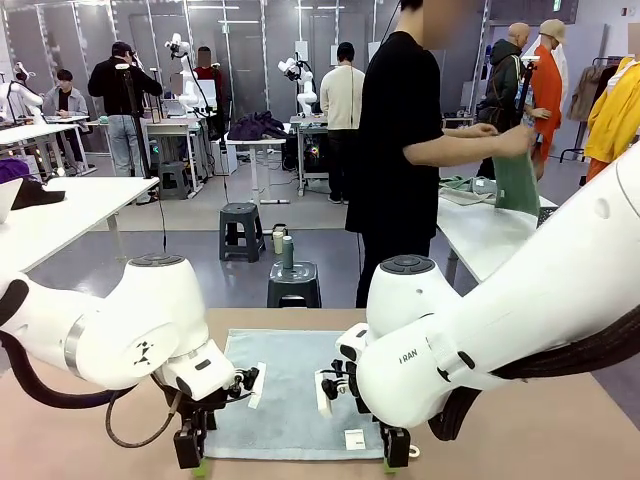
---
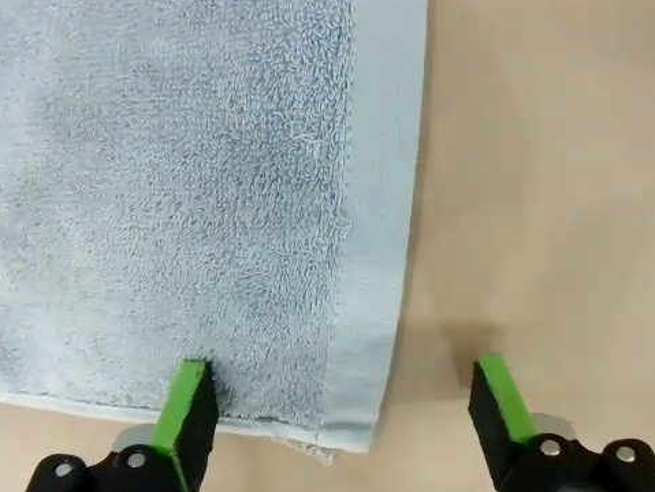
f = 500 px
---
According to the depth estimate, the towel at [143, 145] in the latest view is 12.2 centimeters from the camera.
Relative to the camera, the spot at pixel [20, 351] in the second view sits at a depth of 14.3 centimeters.
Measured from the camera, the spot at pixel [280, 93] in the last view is 11.8 centimeters away.
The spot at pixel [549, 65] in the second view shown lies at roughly 11.6 centimeters from the camera.
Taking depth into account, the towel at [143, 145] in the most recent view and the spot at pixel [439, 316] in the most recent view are 9.4 centimeters apart.
